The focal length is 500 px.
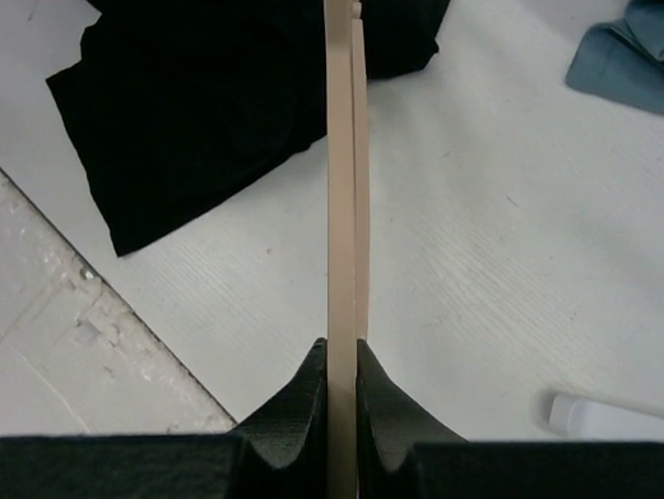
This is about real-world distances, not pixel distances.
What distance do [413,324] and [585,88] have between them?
0.23 metres

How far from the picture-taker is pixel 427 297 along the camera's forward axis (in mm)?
386

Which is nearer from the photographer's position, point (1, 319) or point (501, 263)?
point (501, 263)

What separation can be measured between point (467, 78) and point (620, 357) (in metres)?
0.25

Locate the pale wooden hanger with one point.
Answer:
(340,153)

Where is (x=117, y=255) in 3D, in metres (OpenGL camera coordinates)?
(-0.179, -0.006, -0.425)

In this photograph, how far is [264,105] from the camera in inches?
14.89

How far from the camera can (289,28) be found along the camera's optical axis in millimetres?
369

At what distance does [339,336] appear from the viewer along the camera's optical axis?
0.11m

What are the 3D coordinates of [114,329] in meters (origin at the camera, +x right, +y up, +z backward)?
(-0.179, -0.066, -0.414)

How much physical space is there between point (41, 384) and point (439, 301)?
0.33m

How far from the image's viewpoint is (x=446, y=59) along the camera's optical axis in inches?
16.31

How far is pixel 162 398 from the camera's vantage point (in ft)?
1.31

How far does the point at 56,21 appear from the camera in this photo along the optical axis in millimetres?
474

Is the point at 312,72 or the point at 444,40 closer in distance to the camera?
the point at 312,72

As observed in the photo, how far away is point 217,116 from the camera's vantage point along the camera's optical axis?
37.3 centimetres

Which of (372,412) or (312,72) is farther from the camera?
(312,72)

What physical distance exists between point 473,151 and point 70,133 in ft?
1.13
